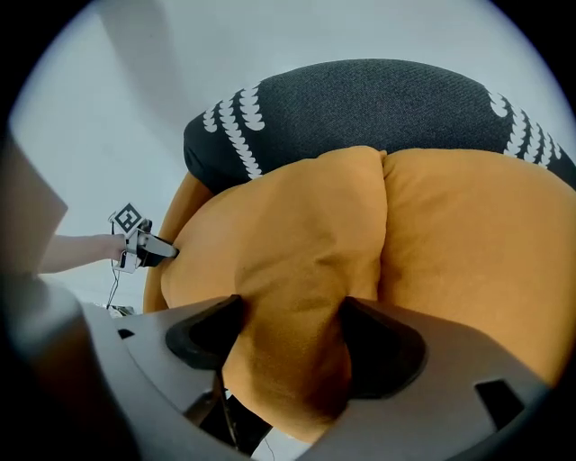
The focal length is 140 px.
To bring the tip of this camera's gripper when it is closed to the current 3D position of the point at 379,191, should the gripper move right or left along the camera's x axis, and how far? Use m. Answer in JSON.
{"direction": "right", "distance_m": 0.109}

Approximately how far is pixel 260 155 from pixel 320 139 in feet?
0.48

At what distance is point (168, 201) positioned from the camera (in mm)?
795

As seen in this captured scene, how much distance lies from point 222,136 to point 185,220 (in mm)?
282

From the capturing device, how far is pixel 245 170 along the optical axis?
1.145ft

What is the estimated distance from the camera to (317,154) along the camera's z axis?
0.788 ft

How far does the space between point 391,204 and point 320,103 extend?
19.1cm

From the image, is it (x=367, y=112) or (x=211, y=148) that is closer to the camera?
(x=367, y=112)

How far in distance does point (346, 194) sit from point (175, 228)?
0.48 m

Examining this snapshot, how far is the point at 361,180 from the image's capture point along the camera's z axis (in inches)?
5.19

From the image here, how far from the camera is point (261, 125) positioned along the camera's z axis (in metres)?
0.23

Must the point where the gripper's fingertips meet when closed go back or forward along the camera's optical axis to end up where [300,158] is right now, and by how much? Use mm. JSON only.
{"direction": "forward", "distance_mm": 156}

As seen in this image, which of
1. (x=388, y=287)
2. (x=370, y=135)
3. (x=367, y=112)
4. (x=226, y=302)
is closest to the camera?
(x=226, y=302)

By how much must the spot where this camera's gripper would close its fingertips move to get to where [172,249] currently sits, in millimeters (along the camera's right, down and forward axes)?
(-256, -7, 142)

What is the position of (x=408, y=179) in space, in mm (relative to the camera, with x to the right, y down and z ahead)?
(141, -59, 125)

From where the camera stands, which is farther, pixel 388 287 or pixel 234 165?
pixel 234 165

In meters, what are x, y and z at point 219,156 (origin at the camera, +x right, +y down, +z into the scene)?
(-0.196, -0.204, 0.328)

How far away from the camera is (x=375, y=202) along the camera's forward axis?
126 millimetres

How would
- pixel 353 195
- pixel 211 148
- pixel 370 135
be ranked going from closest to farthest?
pixel 353 195 < pixel 370 135 < pixel 211 148

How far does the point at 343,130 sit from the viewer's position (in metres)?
0.19

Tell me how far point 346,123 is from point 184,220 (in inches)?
19.52

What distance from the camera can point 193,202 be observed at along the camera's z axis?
39.6 cm

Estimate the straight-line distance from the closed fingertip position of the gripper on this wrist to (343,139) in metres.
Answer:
0.25

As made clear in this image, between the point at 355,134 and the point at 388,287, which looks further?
the point at 355,134

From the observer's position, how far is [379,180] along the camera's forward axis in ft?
0.47

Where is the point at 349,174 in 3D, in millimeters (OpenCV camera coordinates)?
(65, -59, 133)

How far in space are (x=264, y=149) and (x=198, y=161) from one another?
0.26 metres
